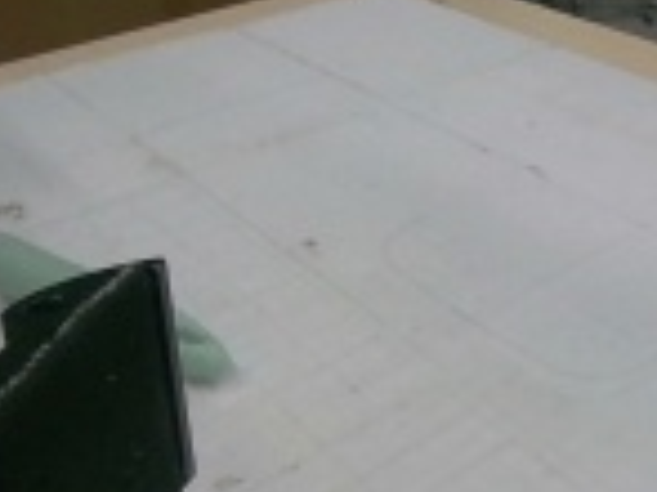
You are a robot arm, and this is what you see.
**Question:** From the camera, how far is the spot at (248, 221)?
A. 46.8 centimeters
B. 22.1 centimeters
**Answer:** A

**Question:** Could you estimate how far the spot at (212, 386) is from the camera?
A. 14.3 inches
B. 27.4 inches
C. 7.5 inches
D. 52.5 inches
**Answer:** A

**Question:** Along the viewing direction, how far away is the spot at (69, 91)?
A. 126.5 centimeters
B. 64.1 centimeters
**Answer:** B

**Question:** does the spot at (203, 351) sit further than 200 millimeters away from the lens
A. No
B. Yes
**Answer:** B

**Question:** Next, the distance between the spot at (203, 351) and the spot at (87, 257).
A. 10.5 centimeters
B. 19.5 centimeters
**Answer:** A

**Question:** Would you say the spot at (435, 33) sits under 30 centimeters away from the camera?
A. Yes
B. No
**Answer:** B

